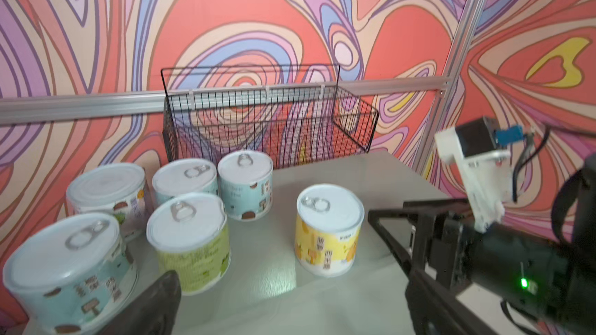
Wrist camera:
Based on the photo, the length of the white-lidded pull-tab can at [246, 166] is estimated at 0.095 meters.
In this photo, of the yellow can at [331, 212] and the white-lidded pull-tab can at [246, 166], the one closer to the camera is the yellow can.
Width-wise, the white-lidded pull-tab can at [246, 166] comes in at 0.068 meters.
